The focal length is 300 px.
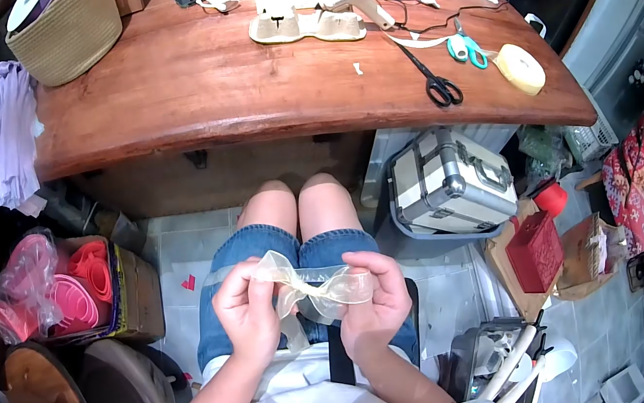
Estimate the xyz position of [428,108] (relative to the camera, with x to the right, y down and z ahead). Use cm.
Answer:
(17.1, -14.6, 44.5)

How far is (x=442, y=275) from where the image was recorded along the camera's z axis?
1.120m

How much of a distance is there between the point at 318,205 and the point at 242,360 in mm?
366

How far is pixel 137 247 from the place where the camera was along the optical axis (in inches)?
41.54

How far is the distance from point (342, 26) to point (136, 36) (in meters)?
0.469

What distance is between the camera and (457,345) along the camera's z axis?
955 mm

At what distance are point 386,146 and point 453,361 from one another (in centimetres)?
78.6

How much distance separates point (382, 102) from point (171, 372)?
1052mm

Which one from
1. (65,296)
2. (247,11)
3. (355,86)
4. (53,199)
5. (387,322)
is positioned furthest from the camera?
(53,199)

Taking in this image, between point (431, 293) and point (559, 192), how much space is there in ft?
2.598

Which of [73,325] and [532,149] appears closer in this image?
[73,325]

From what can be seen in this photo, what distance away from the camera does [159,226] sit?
1.109 meters

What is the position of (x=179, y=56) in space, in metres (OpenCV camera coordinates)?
(-0.263, -0.272, 0.473)

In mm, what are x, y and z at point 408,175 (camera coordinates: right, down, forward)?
(218, -63, 736)

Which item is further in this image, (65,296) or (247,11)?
(65,296)

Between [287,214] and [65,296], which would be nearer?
[287,214]

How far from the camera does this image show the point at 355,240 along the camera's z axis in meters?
0.555

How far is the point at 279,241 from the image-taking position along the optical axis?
0.548 metres

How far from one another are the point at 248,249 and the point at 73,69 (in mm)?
567

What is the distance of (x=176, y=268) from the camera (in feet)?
3.422

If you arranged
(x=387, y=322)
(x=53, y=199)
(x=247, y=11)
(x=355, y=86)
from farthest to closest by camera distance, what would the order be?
1. (x=53, y=199)
2. (x=247, y=11)
3. (x=355, y=86)
4. (x=387, y=322)

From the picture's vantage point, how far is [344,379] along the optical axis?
35.1 cm

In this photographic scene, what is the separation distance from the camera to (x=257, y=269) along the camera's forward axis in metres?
0.250
